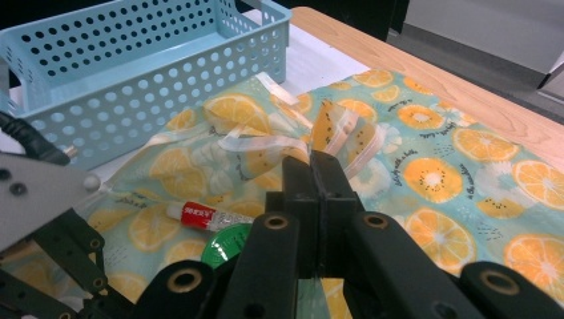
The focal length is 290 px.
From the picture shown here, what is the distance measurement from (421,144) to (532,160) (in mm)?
89

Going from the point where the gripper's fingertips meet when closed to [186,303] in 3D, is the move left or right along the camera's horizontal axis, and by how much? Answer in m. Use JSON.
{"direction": "left", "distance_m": 0.025}

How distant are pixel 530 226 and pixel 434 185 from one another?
2.77 inches

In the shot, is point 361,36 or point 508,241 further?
point 361,36

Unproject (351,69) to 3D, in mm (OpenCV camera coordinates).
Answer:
(94, -120, 387)

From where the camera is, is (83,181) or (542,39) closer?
(83,181)

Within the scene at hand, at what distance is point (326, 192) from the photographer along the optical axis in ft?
0.268

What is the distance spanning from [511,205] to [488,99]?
187mm

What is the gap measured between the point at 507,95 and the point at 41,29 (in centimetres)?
164.2

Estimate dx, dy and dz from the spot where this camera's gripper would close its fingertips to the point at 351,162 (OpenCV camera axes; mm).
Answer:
(30, -5, 48)

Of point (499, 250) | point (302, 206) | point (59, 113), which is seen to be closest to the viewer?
point (302, 206)

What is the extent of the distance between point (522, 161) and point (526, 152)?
1.4 cm

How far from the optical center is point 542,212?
21.9 cm

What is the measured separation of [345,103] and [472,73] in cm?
146.7

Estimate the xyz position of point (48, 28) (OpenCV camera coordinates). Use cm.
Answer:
(-29.1, -16.3, 35.8)

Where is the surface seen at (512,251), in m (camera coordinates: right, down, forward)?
(0.168, 0.067, 0.208)

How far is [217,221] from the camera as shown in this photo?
0.219 metres

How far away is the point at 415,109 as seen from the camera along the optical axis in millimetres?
311

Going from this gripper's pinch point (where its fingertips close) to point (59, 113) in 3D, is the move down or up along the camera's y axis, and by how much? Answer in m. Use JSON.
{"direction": "up", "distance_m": 0.045}

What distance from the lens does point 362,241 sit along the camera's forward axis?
6.4cm

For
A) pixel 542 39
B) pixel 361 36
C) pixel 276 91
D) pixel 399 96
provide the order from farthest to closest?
pixel 542 39 > pixel 361 36 > pixel 399 96 > pixel 276 91

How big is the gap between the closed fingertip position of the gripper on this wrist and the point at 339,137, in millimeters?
49

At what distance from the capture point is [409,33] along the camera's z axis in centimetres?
172.4

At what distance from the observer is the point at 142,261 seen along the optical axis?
22.3 cm

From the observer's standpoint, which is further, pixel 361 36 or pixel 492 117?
pixel 361 36

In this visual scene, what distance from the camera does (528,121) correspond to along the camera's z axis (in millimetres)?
326

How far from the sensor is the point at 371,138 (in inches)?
6.21
